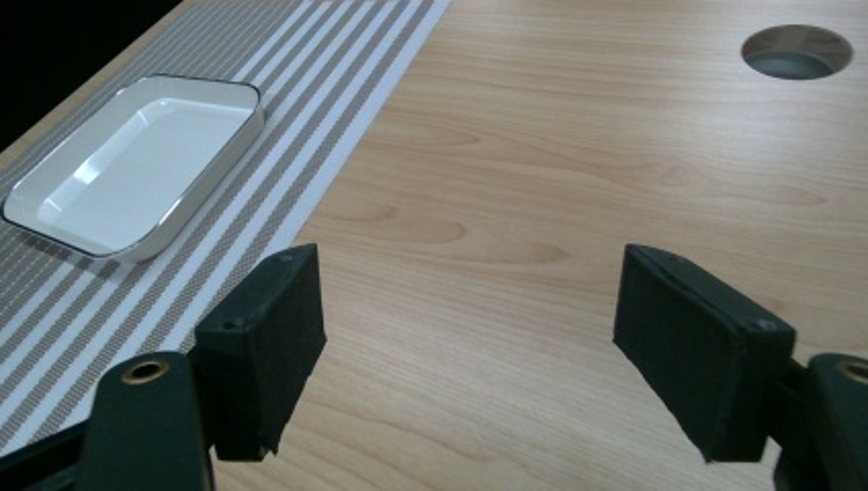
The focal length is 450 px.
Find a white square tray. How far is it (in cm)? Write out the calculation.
Location: (109, 197)
Opposite edges: (64, 242), (225, 81)
Apparent span = sqrt((225 - 64)**2 + (242 - 81)**2) = 228 px
Actual span ~ 15.2 cm
Distance from the camera = focal length * actual span / apparent span = 450 * 15.2 / 228 = 30.0 cm
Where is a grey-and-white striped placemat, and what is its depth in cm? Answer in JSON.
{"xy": [91, 311], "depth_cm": 24.9}
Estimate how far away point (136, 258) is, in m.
0.255
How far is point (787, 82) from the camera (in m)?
0.232
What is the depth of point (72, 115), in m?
0.384
